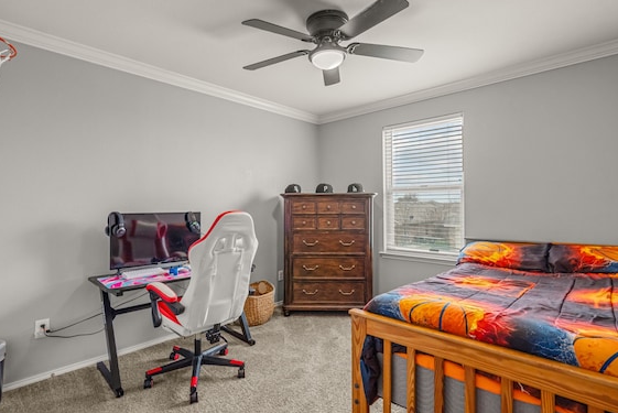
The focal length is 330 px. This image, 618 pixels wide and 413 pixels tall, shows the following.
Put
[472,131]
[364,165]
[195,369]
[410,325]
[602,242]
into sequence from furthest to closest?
[364,165], [472,131], [602,242], [195,369], [410,325]

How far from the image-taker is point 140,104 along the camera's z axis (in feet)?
9.55

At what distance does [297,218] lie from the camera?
3753 millimetres

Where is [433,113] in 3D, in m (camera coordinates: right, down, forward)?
(1.37, -1.02, 3.75)

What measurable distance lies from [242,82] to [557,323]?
3.12m

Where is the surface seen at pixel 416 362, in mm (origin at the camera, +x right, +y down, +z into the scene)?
(493, 720, 1545)

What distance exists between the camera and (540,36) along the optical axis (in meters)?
2.61

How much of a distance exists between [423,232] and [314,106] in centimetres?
206

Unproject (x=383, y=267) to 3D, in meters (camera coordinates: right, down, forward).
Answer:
(0.91, 0.75, 4.13)

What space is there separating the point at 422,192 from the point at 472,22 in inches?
75.6

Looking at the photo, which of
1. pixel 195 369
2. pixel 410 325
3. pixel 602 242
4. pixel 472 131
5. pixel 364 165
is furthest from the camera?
pixel 364 165

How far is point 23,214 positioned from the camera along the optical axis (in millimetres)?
2276

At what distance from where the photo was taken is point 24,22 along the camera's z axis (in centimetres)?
217

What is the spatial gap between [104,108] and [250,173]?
160 centimetres

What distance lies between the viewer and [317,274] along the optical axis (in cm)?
374

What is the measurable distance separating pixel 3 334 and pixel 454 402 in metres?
2.82

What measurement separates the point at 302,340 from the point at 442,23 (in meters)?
2.78

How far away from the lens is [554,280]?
2.40 m

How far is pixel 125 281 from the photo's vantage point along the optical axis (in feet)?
7.81

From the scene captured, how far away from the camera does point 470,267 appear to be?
2.84m

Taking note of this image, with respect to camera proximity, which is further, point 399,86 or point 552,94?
point 399,86

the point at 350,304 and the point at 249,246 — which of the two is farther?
the point at 350,304

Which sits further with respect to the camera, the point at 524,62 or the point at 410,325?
the point at 524,62
